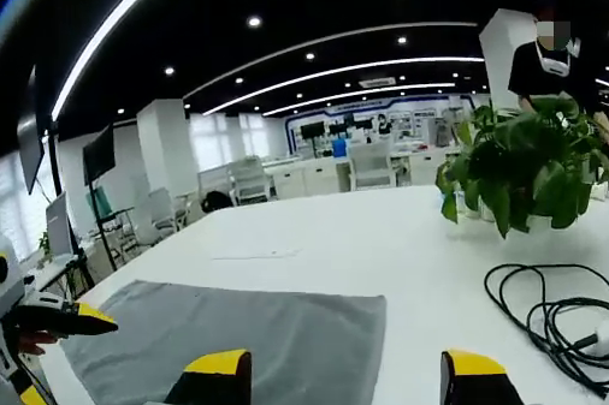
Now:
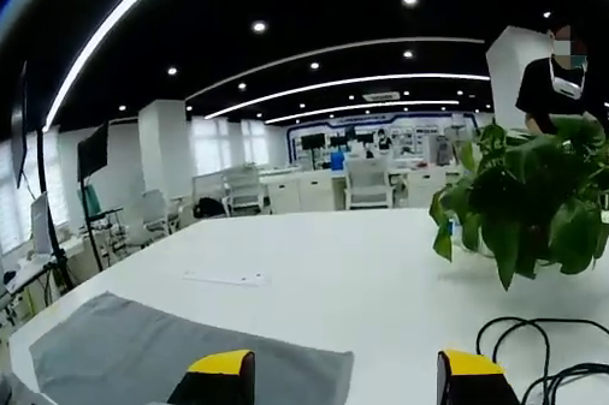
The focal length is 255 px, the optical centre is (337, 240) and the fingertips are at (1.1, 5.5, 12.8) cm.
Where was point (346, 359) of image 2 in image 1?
[379, 302]
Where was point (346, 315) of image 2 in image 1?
[372, 270]
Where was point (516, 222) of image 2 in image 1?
[507, 183]
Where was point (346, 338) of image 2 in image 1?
[375, 287]
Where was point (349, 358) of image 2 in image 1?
[382, 302]
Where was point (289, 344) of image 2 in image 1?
[327, 296]
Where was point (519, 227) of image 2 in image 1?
[509, 186]
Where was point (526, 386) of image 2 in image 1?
[527, 311]
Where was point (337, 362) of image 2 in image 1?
[372, 304]
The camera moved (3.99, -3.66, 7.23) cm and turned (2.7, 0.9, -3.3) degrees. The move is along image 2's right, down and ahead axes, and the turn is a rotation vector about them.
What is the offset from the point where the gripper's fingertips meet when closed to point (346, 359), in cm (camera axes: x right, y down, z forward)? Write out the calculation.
Same point in image 1: (379, 302)
Lens distortion: too large to triangulate
Depth ≈ 29.6 cm
Right of the camera ≈ 1.1 cm
Down from the camera ≈ 15.1 cm
From the fingertips = (right, down, depth) - fingertips = (1.1, 15.1, 29.6) - (1.1, 5.5, 12.8) = (0.0, 9.6, 16.8) cm
Between the fingers? no
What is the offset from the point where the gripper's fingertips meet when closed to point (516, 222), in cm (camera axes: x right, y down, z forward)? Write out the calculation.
Same point in image 1: (507, 183)
Lens distortion: too large to triangulate
Depth ≈ 26.5 cm
Right of the camera ≈ 22.8 cm
Down from the camera ≈ -2.2 cm
From the fingertips = (right, down, depth) - fingertips = (22.8, -2.2, 26.5) - (1.1, 5.5, 12.8) = (21.7, -7.7, 13.7) cm
Between the fingers? no
